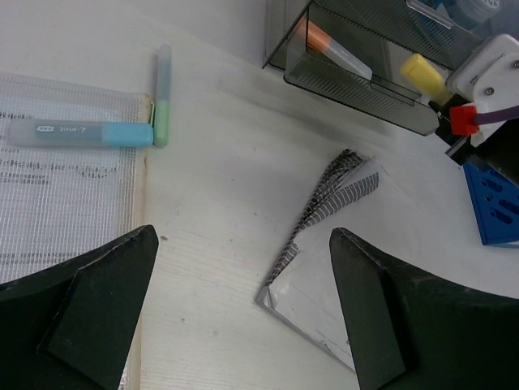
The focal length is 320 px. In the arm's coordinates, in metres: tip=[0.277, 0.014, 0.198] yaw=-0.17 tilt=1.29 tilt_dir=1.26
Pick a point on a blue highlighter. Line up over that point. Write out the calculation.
Blue highlighter: pixel (81, 132)
Going straight down, the gripper lands at: (164, 278)
Error right in the picture ≈ -0.092 m
Error up in the picture ≈ 0.120 m
Picture right, in the arm's axes = (cos(yaw), sin(yaw)) = (cos(-0.17), sin(-0.17)) = (0.986, -0.169)
Picture up, in the arm's axes = (-sin(yaw), cos(yaw)) = (0.169, 0.986)
Move = error right × picture right + error up × picture up = -0.092 × (0.986, -0.169) + 0.120 × (0.169, 0.986) = (-0.070, 0.134) m
Target = tip + move = (0.277, 0.014) + (-0.070, 0.134) = (0.207, 0.148) m
Length of the move = √((-0.070)² + 0.134²) = 0.151 m
Lined up before the move (within 0.02 m)? 0.151 ≥ 0.02, so no
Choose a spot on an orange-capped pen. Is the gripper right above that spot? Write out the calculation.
Orange-capped pen: pixel (328, 50)
Going straight down, the gripper lands at: (164, 278)
Error right in the picture ≈ 0.152 m
Error up in the picture ≈ 0.271 m
Picture right, in the arm's axes = (cos(yaw), sin(yaw)) = (cos(-0.17), sin(-0.17)) = (0.986, -0.169)
Picture up, in the arm's axes = (-sin(yaw), cos(yaw)) = (0.169, 0.986)
Move = error right × picture right + error up × picture up = 0.152 × (0.986, -0.169) + 0.271 × (0.169, 0.986) = (0.196, 0.242) m
Target = tip + move = (0.277, 0.014) + (0.196, 0.242) = (0.473, 0.256) m
Length of the move = √(0.196² + 0.242²) = 0.311 m
Lined up (within 0.02 m)? 0.311 ≥ 0.02, so no
